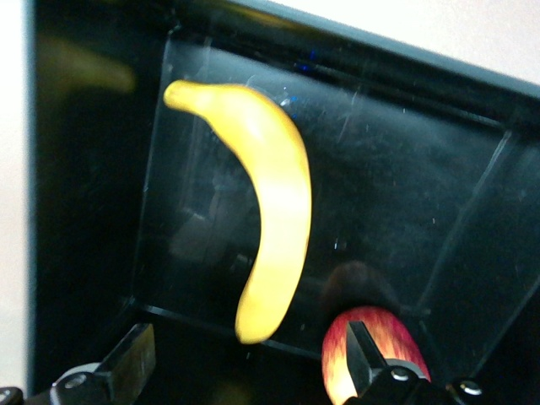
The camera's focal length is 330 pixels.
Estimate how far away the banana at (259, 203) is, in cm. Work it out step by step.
Real size ≈ 14.7 cm
Edges: (222, 84), (290, 303)
Size in pixels = √((290 − 222)² + (303 − 84)²) = 229 px
Depth = focal length × real size ÷ size in pixels = 330 × 14.7 ÷ 229 = 21.2 cm
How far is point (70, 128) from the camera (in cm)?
14.6
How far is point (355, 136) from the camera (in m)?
0.215
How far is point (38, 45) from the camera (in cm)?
11.8
